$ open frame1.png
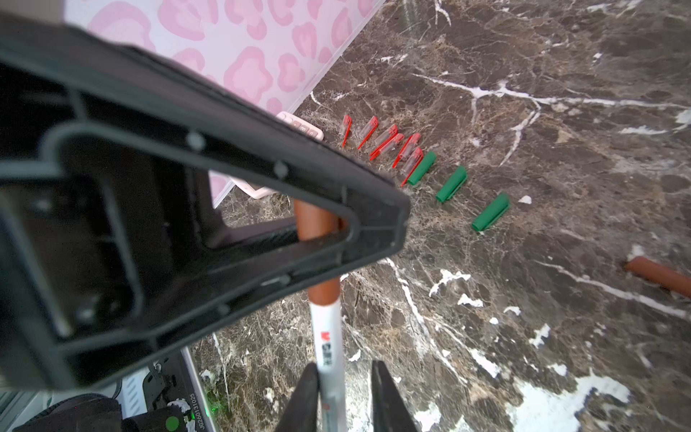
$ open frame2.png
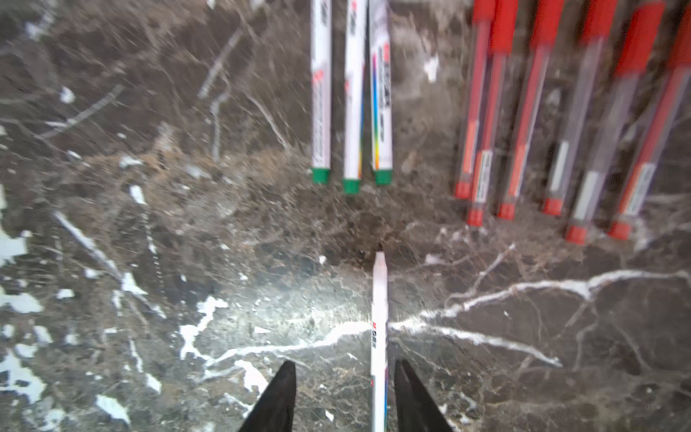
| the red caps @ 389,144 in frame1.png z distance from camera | 32.1 cm |
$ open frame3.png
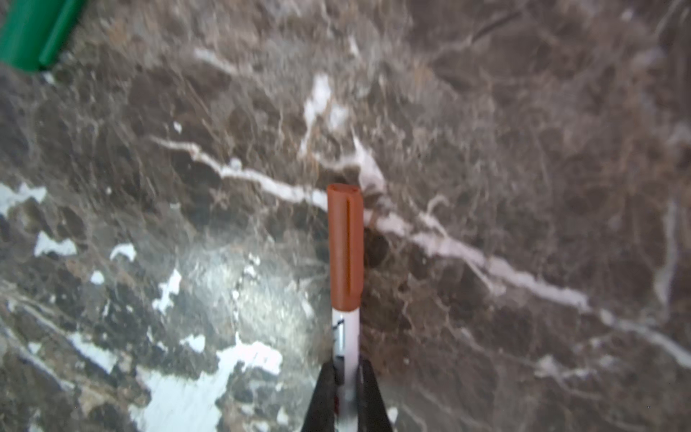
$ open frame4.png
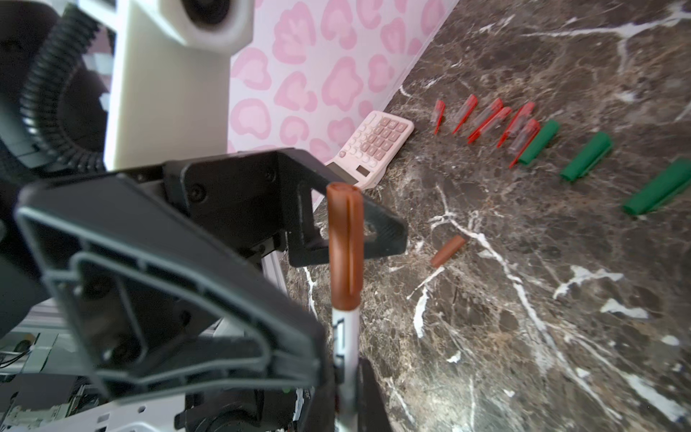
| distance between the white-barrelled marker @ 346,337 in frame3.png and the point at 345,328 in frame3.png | 0.3 cm |
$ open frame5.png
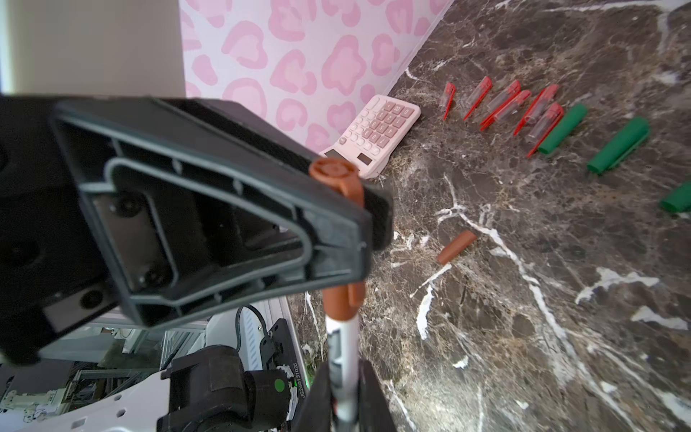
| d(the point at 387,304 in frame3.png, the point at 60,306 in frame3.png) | 14.7 cm |
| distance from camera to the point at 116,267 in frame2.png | 15.8 cm |
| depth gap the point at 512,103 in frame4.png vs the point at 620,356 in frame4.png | 11.4 cm |
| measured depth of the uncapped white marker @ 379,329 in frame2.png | 15.2 cm |
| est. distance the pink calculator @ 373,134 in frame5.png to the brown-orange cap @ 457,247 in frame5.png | 20.5 cm |
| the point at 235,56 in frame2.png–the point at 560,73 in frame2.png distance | 17.8 cm |
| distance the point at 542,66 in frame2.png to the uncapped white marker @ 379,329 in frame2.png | 16.2 cm |
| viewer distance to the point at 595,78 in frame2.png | 12.6 cm |
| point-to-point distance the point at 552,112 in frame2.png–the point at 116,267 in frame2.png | 27.7 cm |
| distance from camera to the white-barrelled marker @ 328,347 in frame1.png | 8.0 cm |
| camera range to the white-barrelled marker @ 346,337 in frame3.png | 8.8 cm |
